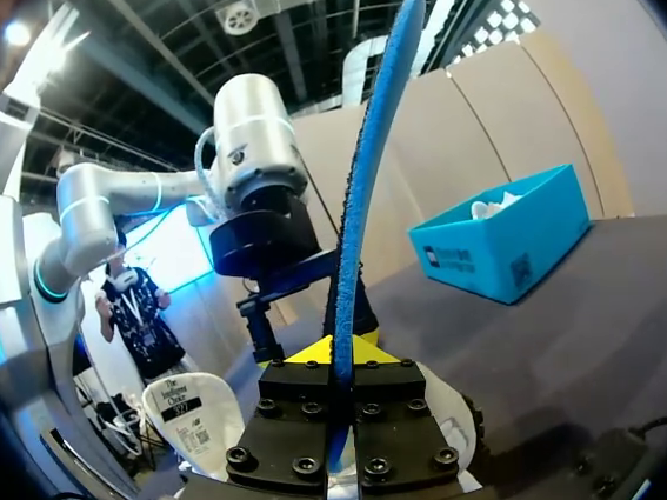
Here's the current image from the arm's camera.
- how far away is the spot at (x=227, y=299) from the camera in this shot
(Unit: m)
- About 1.88 m.
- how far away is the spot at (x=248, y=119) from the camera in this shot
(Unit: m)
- About 0.24 m.
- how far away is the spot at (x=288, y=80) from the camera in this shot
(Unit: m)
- About 4.76 m.
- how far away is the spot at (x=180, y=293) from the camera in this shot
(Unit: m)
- About 1.77 m.
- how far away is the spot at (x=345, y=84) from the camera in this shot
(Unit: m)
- About 5.26 m.
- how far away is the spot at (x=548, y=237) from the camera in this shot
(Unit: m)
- About 0.30 m.
